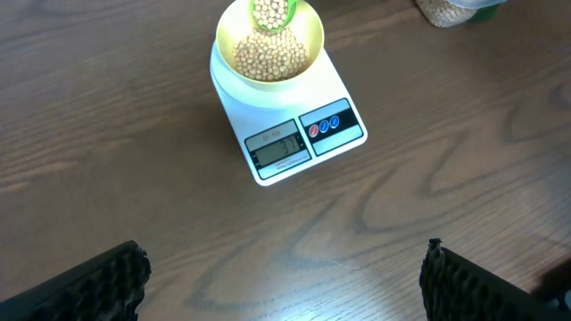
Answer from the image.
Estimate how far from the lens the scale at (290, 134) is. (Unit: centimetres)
35.5 cm.
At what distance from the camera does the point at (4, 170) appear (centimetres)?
35.7 cm.
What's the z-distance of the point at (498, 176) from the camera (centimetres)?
36.9 cm.
